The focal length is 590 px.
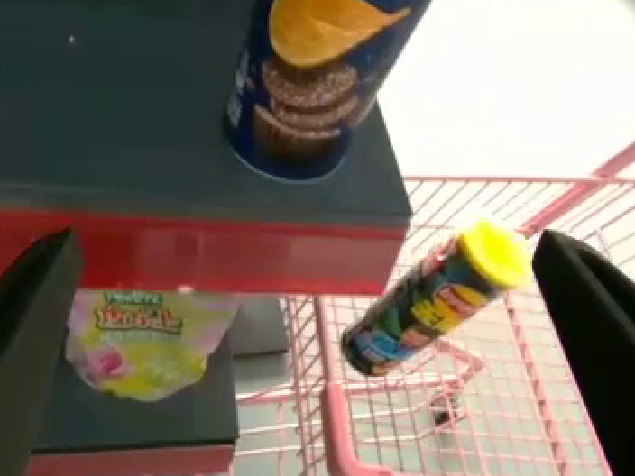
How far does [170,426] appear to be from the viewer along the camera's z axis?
60.7 cm

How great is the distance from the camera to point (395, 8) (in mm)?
221

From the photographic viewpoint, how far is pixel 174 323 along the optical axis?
0.531 meters

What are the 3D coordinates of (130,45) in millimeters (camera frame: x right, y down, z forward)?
(-101, -103, 317)

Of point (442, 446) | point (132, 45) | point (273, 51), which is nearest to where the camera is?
point (273, 51)

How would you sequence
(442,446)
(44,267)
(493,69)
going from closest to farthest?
1. (44,267)
2. (442,446)
3. (493,69)

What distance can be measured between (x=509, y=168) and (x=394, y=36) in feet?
5.970

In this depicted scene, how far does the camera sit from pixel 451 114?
2018 mm

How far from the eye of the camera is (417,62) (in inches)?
83.61

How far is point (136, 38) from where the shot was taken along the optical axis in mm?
323

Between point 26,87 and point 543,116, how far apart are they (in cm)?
214.6

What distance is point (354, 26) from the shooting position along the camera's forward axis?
8.88 inches

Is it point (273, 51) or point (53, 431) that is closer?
point (273, 51)

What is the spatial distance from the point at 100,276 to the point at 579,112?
90.54 inches

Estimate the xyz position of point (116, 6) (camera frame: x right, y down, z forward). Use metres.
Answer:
(-0.115, -0.131, 0.335)

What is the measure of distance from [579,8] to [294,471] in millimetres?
2448

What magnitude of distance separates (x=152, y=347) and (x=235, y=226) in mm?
324

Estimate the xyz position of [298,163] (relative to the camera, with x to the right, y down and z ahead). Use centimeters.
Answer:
(-1.0, -3.4, 28.2)

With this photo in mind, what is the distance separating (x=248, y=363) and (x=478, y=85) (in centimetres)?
142.0

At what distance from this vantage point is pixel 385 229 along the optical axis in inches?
11.81

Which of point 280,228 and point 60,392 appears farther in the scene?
point 60,392

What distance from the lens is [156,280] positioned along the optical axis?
27.4cm
